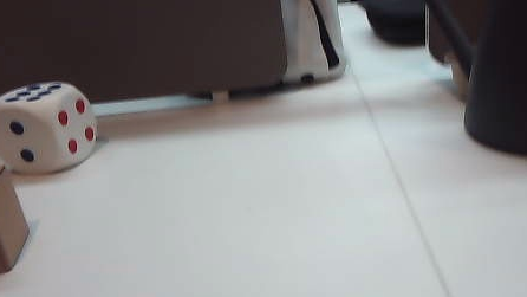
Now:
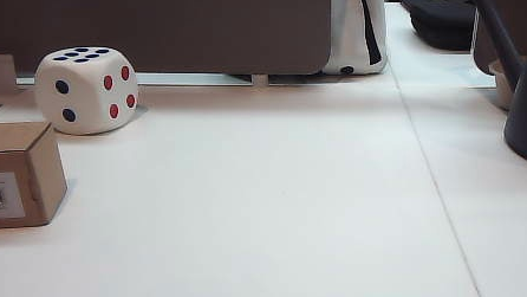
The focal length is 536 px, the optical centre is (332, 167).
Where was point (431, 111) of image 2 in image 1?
[393, 109]
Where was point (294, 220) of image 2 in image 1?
[261, 235]
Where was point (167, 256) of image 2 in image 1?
[134, 288]
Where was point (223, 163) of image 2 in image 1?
[188, 186]
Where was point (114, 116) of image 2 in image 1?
[73, 151]
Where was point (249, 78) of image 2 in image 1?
[210, 97]
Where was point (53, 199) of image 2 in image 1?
[15, 243]
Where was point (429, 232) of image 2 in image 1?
[395, 231]
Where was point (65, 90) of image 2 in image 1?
[20, 131]
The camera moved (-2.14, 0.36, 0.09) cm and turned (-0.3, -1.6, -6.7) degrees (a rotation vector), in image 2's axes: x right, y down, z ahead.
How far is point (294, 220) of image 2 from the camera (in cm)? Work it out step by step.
Same point in image 1: (261, 235)
Lens distortion: small
With the camera's turn undone = (261, 235) rotated by (0.3, 1.6, 6.7) degrees = (269, 224)
Parallax in x = 269 - 294 = -25 px
Pixels from centre = 269 - 332 = -63 px
Depth = (focal length * move right - pixels from centre * move ahead) / parallax = (536 * (-2.14) - (-63) * 0.09) / (-25) = (-1147.04 - (-5.67)) / (-25) = -1141.37 / (-25) = 45.7 cm
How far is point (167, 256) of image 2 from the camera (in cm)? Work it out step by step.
Same point in image 1: (134, 288)
Lens distortion: small
With the camera's turn undone = (134, 288) rotated by (0.3, 1.6, 6.7) degrees = (139, 261)
Parallax in x = 139 - 167 = -28 px
Pixels from centre = 139 - 332 = -193 px
Depth = (focal length * move right - pixels from centre * move ahead) / parallax = (536 * (-2.14) - (-193) * 0.09) / (-28) = (-1147.04 - (-17.37)) / (-28) = -1129.67 / (-28) = 40.3 cm
